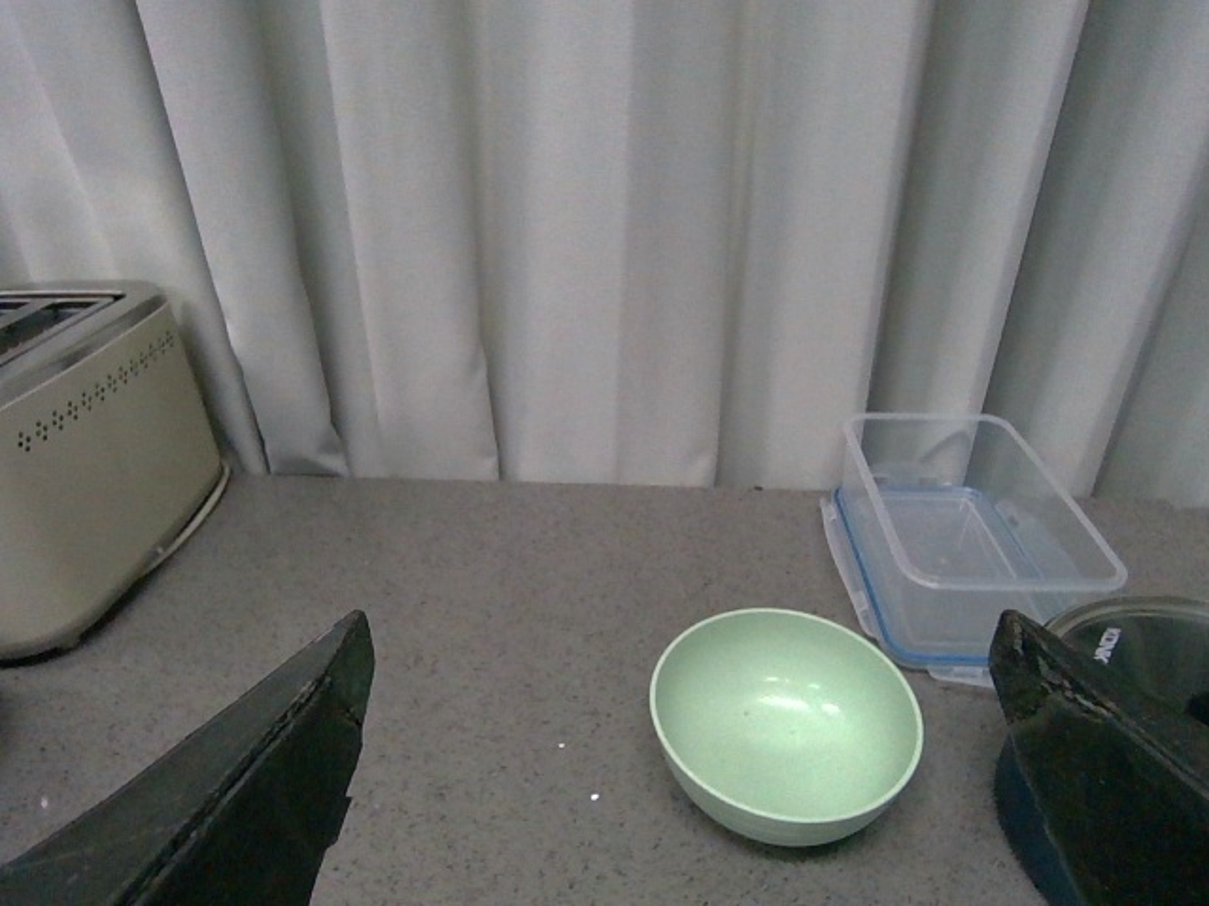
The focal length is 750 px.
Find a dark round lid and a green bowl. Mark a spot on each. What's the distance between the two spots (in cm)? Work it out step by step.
Dark round lid: at (1155, 652), depth ~ 39.4 cm
Green bowl: at (784, 723), depth ~ 42.9 cm
Difference across the image ~ 19.5 cm
Depth difference = 42.9 - 39.4 = 3.5 cm
Total distance = sqrt(difference across the image**2 + depth difference**2) = sqrt(19.5**2 + 3.5**2) = 19.8 cm
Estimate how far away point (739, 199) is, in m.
0.560
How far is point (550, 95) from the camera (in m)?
0.511
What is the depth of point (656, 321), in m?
0.589
